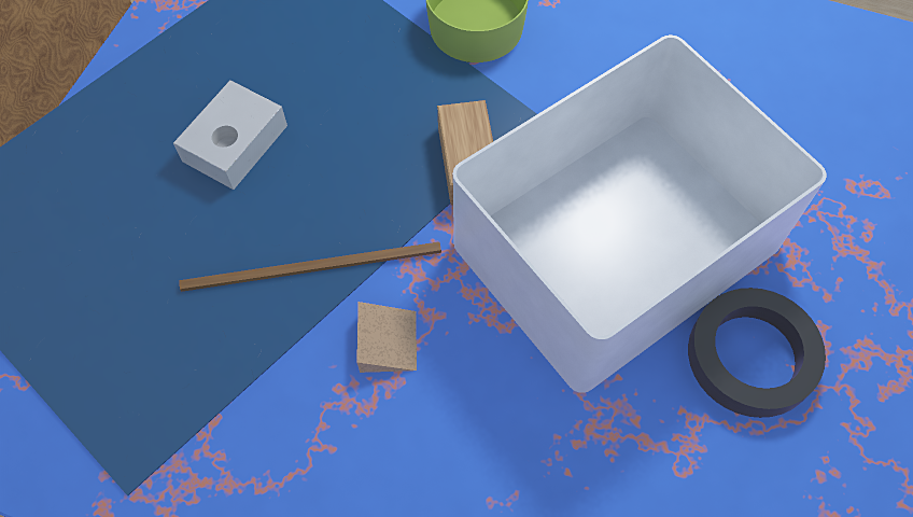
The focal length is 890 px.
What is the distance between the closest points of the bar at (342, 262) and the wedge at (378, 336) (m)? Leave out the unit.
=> 0.05
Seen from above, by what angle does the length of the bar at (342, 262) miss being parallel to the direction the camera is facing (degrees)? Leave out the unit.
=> 81
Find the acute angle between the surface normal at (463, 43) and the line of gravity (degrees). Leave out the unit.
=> 86
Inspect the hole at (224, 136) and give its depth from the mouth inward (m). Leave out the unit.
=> 0.02
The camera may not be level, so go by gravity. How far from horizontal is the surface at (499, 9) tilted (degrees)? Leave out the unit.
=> 0
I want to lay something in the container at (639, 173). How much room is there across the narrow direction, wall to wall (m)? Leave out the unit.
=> 0.19
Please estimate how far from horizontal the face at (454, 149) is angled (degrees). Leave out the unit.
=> 0
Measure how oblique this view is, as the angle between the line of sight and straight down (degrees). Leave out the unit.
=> 27
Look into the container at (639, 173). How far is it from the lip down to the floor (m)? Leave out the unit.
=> 0.12
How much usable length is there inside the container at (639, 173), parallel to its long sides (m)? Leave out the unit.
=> 0.25
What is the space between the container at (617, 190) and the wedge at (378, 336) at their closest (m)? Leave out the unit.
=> 0.07
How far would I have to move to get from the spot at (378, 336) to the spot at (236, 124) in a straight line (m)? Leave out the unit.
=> 0.26
